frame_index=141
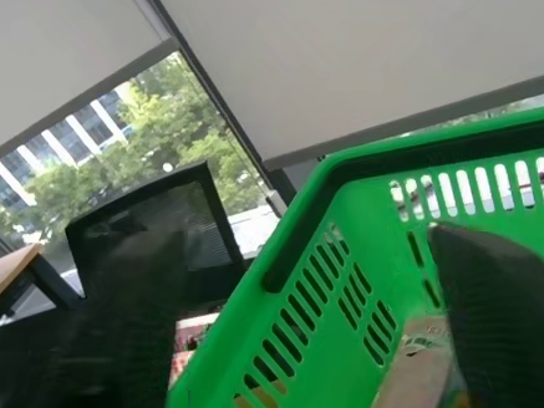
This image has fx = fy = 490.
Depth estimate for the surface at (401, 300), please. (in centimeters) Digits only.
39.9
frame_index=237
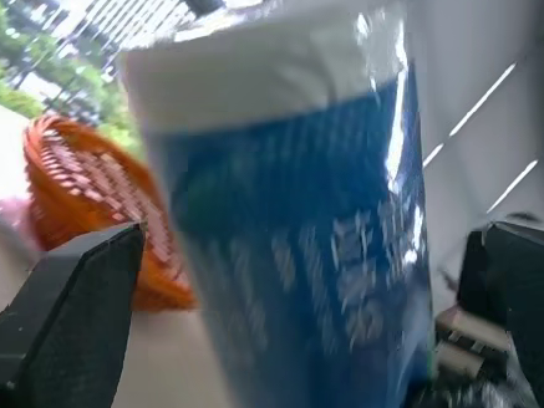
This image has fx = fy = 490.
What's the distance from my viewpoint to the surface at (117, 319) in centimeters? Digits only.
8.5
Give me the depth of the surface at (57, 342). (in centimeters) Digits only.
6.4
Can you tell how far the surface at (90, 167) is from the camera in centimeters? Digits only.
57.0
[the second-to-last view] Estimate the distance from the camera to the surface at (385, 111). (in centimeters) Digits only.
77.9
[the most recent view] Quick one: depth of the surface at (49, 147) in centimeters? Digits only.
50.1
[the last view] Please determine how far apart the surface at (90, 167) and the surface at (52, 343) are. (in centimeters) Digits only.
54.3
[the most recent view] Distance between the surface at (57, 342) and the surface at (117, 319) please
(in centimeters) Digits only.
2.2
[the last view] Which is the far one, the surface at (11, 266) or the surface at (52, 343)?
surface at (11, 266)
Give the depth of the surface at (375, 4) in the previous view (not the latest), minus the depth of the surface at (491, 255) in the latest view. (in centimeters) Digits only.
58.6
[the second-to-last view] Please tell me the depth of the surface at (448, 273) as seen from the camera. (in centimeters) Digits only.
9.8
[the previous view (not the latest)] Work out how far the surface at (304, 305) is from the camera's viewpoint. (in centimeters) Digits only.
33.1
